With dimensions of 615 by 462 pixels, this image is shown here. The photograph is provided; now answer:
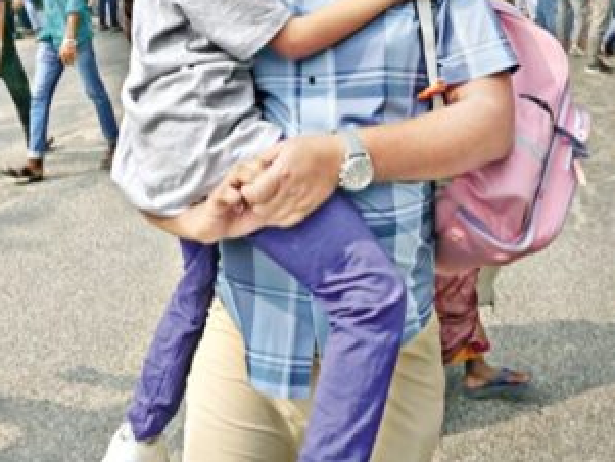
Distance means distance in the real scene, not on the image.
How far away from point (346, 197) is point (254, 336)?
0.32m

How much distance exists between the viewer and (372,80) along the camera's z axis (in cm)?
149

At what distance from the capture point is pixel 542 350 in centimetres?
367

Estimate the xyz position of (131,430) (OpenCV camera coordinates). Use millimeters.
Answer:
(-377, 420, 1898)

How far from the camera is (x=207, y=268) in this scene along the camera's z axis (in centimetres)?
172

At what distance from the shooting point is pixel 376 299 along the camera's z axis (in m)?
1.45

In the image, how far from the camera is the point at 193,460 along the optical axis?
1.69 m

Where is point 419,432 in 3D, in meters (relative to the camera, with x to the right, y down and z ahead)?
(0.22, 0.39, 1.76)

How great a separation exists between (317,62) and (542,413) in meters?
2.12

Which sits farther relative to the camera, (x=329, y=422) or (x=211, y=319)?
(x=211, y=319)

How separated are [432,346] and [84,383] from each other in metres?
2.06

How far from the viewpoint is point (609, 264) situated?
4.60 m

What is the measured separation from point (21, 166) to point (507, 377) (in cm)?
428

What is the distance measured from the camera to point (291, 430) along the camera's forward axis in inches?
67.0

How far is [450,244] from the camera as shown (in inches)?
65.4

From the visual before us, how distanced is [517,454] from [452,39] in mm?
1880

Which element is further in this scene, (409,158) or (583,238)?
(583,238)

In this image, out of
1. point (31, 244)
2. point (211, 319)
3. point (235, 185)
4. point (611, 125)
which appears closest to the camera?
point (235, 185)

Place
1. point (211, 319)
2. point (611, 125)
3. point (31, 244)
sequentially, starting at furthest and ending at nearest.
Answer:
point (611, 125) → point (31, 244) → point (211, 319)

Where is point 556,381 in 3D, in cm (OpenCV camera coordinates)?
(95, 56, 342)

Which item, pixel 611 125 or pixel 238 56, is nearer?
pixel 238 56

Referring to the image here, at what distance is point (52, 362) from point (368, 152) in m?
2.57

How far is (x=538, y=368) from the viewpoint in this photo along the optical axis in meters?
3.51
